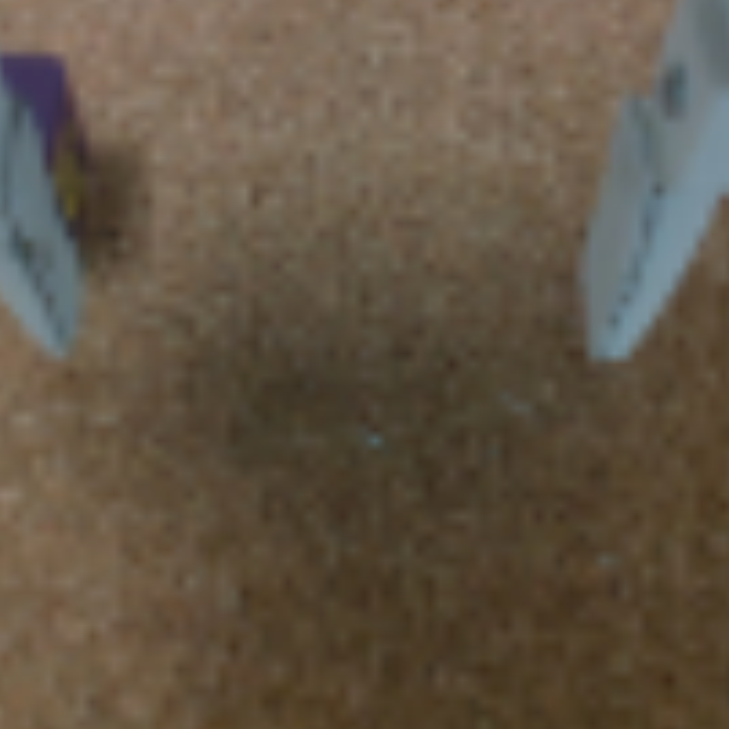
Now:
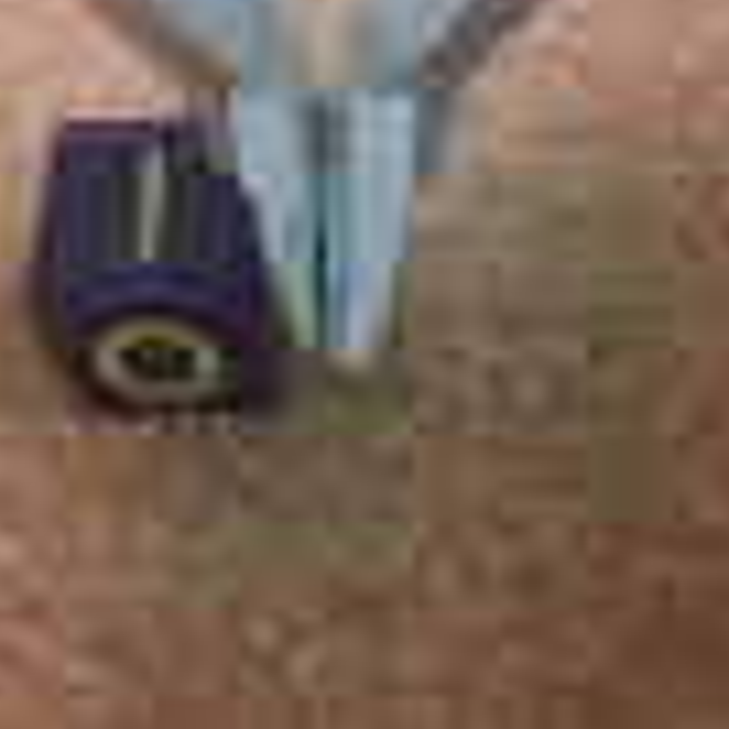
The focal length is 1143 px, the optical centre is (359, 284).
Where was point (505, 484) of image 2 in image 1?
[182, 291]
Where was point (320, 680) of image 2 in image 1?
[42, 427]
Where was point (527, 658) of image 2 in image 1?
[190, 404]
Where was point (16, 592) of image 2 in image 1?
out of view
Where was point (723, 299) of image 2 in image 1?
[353, 152]
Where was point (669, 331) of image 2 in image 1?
[310, 177]
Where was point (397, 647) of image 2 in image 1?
[97, 403]
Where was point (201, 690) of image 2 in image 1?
out of view
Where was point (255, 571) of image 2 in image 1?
out of view
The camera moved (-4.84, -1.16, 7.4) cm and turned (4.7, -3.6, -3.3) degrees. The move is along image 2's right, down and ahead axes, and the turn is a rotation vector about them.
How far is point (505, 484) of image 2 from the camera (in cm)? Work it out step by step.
Match in image 1: (182, 291)
Lens distortion: small
Corrected for the turn = (182, 291) rotated by (-4.7, 3.6, 3.3) degrees = (252, 376)
Disparity in x = 252 - 505 = -253 px
Pixels from centre = 252 - 359 = -107 px
Depth = (focal length * move right - pixels from centre * move ahead) / disparity = (1143 * (-4.84) - (-107) * 7.4) / (-253) = (-5532.12 - (-791.8)) / (-253) = -4740.32 / (-253) = 18.7 cm
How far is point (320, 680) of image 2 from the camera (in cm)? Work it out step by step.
Match in image 1: (42, 427)
Lens distortion: small
Corrected for the turn = (42, 427) rotated by (-4.7, 3.6, 3.3) degrees = (104, 504)
Disparity in x = 104 - 320 = -216 px
Pixels from centre = 104 - 359 = -255 px
Depth = (focal length * move right - pixels from centre * move ahead) / disparity = (1143 * (-4.84) - (-255) * 7.4) / (-216) = (-5532.12 - (-1887)) / (-216) = -3645.12 / (-216) = 16.9 cm
